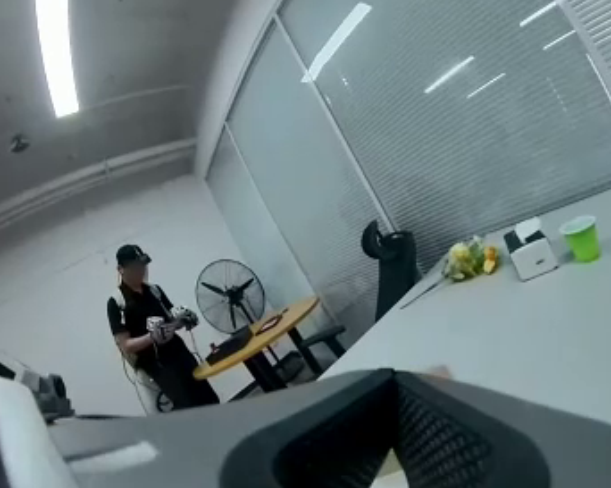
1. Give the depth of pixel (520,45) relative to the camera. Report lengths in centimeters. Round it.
55 centimeters
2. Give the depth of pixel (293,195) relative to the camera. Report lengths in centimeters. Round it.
187 centimeters
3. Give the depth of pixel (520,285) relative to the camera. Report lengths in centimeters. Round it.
42 centimeters
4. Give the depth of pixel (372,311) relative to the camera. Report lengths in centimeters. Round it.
168 centimeters
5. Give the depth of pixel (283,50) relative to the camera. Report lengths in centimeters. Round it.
144 centimeters
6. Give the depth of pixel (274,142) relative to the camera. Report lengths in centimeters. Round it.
182 centimeters
